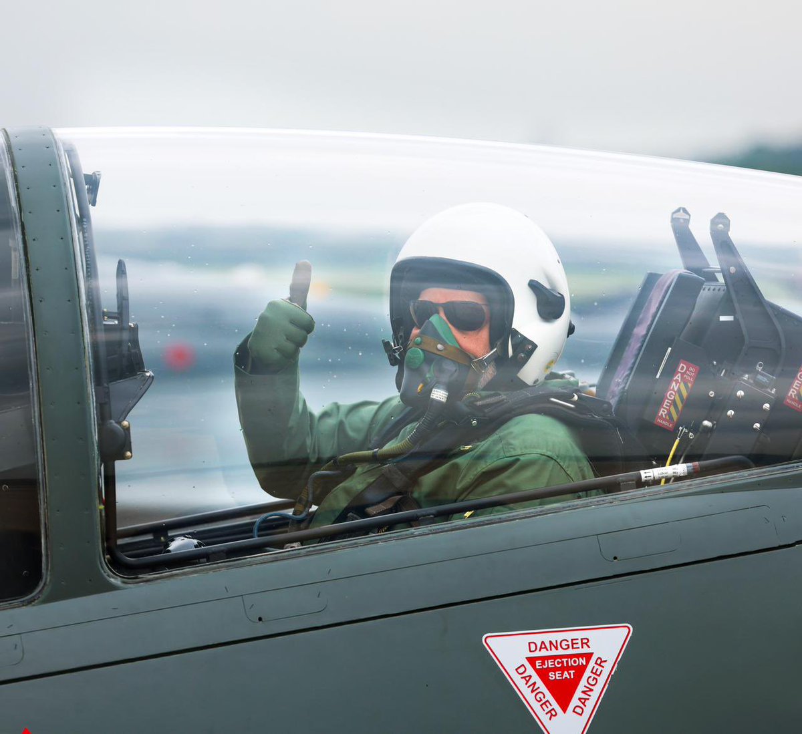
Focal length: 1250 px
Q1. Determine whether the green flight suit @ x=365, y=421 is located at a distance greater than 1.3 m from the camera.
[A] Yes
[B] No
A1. [A] Yes

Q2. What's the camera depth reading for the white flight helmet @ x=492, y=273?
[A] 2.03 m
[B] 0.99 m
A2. [A] 2.03 m

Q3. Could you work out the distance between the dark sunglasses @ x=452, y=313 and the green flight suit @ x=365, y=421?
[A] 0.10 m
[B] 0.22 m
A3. [B] 0.22 m

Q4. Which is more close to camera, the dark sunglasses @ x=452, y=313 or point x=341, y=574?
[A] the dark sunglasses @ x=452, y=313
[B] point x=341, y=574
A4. [B] point x=341, y=574

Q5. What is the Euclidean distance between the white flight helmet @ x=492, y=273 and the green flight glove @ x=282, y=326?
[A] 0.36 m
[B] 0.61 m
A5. [A] 0.36 m

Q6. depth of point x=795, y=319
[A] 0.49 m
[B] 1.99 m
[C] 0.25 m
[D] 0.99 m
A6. [B] 1.99 m

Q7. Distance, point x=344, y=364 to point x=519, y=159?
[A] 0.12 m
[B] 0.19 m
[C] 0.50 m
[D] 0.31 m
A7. [C] 0.50 m

